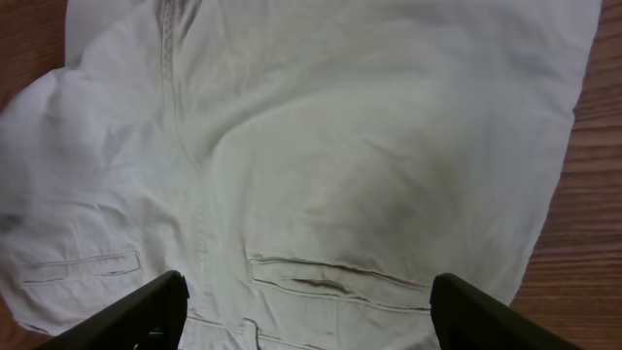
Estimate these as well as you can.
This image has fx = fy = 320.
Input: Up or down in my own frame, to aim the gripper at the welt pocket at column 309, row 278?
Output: Down.
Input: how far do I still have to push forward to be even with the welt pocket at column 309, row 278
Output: 13.7 centimetres.
